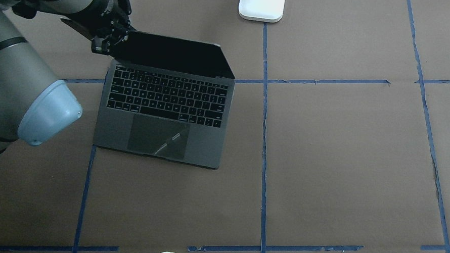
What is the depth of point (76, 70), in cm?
90.1
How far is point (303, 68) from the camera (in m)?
0.910
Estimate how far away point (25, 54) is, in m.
0.403
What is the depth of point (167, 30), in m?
0.950
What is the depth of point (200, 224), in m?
0.774
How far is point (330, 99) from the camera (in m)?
0.886
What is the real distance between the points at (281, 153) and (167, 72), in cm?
33.3
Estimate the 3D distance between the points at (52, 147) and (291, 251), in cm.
60.2
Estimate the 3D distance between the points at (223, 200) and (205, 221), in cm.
6.0
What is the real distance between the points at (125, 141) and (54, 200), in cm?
19.7
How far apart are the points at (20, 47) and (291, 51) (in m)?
0.636
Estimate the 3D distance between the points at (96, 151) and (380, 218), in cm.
66.8
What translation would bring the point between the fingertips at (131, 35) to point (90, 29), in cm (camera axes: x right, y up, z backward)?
-0.8, -2.4, 13.3
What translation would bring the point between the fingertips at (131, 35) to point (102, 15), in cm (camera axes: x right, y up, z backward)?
2.0, -1.1, 15.5
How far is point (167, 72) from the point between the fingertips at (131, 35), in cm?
18.4
